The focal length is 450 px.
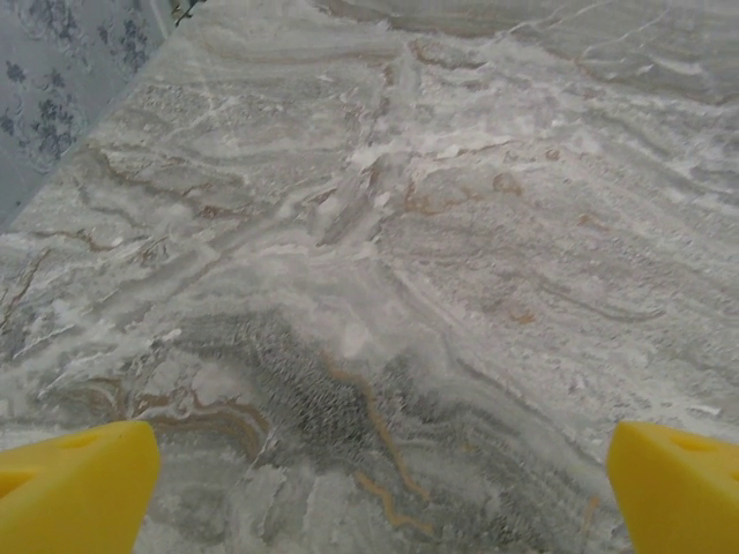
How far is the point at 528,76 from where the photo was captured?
274 mm

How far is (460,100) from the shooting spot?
10.33 inches

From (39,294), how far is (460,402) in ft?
0.60

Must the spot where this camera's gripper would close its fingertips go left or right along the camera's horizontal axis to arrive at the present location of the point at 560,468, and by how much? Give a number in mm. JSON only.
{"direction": "right", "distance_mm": 59}

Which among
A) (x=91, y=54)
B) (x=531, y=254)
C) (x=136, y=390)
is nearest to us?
(x=136, y=390)

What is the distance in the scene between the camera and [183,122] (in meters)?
0.26

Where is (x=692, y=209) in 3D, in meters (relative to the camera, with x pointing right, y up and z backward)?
(0.146, 0.031, -0.207)

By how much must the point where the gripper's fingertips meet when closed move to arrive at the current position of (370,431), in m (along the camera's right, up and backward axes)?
(-0.003, -0.018, -0.063)

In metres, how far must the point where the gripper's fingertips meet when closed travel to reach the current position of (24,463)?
0.06

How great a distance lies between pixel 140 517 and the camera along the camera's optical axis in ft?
0.29

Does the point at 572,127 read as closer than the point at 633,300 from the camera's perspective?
No

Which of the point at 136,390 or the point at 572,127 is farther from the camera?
the point at 572,127

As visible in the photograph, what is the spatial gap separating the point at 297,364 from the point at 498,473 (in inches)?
3.15

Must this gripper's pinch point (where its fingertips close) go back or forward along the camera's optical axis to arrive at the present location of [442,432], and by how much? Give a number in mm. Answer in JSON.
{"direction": "forward", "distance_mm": 61}

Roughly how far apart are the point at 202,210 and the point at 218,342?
76 millimetres

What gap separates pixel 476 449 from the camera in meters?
0.15

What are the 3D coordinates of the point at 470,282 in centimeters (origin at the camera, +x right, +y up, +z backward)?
(4.0, -0.2, -18.9)

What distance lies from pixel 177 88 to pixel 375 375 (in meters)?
0.23

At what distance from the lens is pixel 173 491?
5.78 inches

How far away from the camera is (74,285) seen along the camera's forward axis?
198mm

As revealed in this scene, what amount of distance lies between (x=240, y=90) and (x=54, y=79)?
142mm

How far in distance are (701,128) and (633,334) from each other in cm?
14.4

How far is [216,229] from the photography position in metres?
0.21

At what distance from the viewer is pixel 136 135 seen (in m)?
0.26

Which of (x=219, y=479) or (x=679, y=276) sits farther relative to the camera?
(x=679, y=276)

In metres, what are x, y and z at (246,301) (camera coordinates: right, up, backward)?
(-0.054, -0.010, -0.189)

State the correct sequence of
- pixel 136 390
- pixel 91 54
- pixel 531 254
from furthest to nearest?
pixel 91 54 → pixel 531 254 → pixel 136 390
